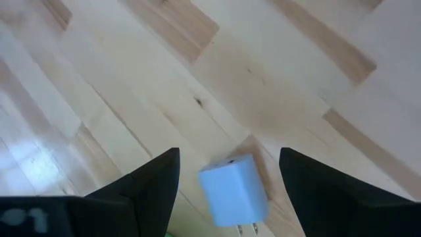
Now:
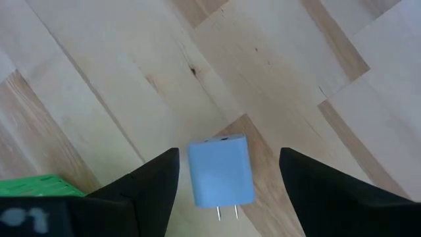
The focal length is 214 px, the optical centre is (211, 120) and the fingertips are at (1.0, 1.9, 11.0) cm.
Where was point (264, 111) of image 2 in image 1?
[268, 129]
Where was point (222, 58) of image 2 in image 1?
[220, 85]
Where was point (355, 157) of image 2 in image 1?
[374, 161]
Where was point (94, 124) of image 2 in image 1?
[135, 157]
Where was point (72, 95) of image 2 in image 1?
[117, 136]
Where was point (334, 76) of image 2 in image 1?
[335, 82]
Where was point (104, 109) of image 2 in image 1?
[140, 145]
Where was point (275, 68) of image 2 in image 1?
[271, 85]
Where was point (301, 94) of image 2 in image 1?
[302, 107]
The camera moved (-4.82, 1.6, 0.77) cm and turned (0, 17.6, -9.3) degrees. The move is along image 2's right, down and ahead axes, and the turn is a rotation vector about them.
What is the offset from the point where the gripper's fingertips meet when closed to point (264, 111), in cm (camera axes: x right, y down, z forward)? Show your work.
In image 1: (268, 129)
Lens distortion: small
Without the rotation = (268, 129) rotated by (0, -17.6, 9.3) degrees = (199, 132)
Shift in x = 199 - 264 = -65 px
Pixels from centre = 199 - 211 = -12 px
Depth = (focal length * move right - pixels from centre * move ahead) / shift = (214 * (-4.82) - (-12) * 0.77) / (-65) = (-1031.48 - (-9.24)) / (-65) = -1022.24 / (-65) = 15.7 cm
Right of the camera = (x - centre x) * depth / focal length = (264 - 211) * 15.7 / 214 = 3.9 cm
Down from the camera = (y - centre y) * depth / focal length = (111 - 120) * 15.7 / 214 = -0.7 cm
Offset = (right, down, depth) - fingertips = (3.9, -0.7, 15.7) - (1.0, 1.9, 11.0) = (2.9, -2.6, 4.7) cm
Between the fingers? no
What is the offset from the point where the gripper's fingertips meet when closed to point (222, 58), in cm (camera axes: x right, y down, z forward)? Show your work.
In image 1: (220, 85)
Lens distortion: small
Without the rotation = (220, 85) rotated by (0, -17.6, 9.3) degrees = (159, 80)
Shift in x = 159 - 222 = -63 px
Pixels from centre = 159 - 211 = -52 px
Depth = (focal length * move right - pixels from centre * move ahead) / shift = (214 * (-4.82) - (-52) * 0.77) / (-63) = (-1031.48 - (-40.04)) / (-63) = -991.44 / (-63) = 15.7 cm
Right of the camera = (x - centre x) * depth / focal length = (222 - 211) * 15.7 / 214 = 0.8 cm
Down from the camera = (y - centre y) * depth / focal length = (58 - 120) * 15.7 / 214 = -4.5 cm
Offset = (right, down, depth) - fingertips = (0.8, -4.5, 15.7) - (1.0, 1.9, 11.0) = (-0.2, -6.4, 4.7) cm
Between the fingers? no
